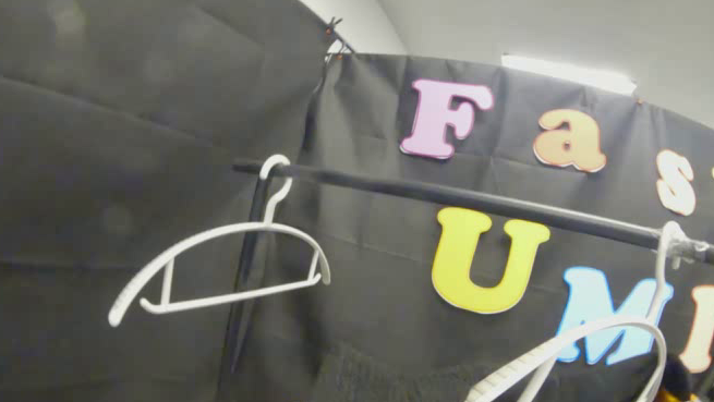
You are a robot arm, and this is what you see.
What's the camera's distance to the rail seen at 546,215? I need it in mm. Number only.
287
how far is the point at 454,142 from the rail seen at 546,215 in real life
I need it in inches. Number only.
40.1
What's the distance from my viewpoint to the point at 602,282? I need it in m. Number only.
0.825
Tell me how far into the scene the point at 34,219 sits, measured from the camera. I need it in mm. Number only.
501
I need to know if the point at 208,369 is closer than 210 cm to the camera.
yep
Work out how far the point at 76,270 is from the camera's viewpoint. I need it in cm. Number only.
59.5
